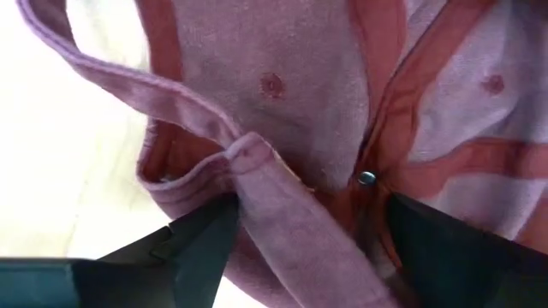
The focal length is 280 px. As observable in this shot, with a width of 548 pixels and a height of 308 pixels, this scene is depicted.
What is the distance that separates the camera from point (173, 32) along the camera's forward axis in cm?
9.2

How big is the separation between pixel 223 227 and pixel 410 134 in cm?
7.4

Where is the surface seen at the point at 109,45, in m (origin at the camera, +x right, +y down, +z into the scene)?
(-0.055, -0.036, 0.089)

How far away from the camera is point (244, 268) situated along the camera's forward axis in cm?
10.5

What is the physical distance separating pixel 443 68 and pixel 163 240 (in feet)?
0.37

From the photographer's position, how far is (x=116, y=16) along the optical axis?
0.290 ft

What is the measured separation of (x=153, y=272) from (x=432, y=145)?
0.335 ft

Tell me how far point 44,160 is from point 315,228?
9.2cm

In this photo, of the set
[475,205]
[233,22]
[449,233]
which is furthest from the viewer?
[475,205]

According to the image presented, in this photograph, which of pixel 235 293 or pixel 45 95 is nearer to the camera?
pixel 45 95

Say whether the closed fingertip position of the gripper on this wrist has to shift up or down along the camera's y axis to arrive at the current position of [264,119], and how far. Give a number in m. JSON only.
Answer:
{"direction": "up", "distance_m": 0.033}

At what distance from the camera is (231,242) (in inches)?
3.76

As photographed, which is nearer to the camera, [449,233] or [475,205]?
[449,233]

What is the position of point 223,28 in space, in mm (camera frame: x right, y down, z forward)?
(-18, -43, 92)

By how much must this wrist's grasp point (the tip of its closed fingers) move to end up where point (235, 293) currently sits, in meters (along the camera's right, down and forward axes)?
(-0.029, 0.043, 0.014)

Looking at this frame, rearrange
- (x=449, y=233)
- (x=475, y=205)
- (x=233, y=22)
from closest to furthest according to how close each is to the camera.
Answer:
(x=449, y=233) < (x=233, y=22) < (x=475, y=205)

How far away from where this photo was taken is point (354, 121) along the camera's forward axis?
0.315ft

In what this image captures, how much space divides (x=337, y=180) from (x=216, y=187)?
0.144 feet

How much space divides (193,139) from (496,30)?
0.389 feet

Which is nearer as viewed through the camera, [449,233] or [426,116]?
[449,233]

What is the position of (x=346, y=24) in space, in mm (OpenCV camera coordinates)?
(23, -43, 90)

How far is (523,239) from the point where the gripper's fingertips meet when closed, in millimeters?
96

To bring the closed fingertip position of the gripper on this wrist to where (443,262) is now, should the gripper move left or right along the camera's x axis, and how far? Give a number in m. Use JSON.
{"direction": "right", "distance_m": 0.030}

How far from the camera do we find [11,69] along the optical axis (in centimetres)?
8.3

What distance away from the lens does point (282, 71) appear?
9.6 centimetres

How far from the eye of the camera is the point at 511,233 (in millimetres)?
115

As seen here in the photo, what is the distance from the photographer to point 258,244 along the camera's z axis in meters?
0.09
